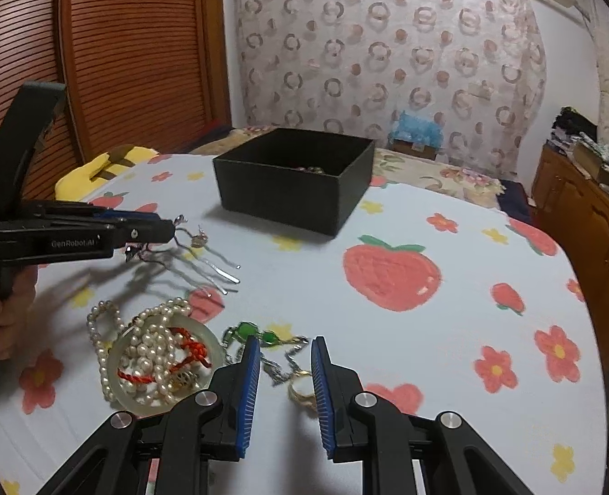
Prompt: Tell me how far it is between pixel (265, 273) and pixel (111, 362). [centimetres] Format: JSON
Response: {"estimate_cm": 12.7}

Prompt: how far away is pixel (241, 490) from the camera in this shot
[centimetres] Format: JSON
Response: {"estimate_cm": 9.1}

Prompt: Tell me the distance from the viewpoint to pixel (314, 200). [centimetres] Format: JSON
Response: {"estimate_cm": 23.0}

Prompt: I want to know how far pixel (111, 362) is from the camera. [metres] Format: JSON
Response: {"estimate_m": 0.125}

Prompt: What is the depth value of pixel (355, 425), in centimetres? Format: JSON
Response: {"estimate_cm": 6.6}

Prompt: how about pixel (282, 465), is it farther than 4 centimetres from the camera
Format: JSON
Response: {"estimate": true}

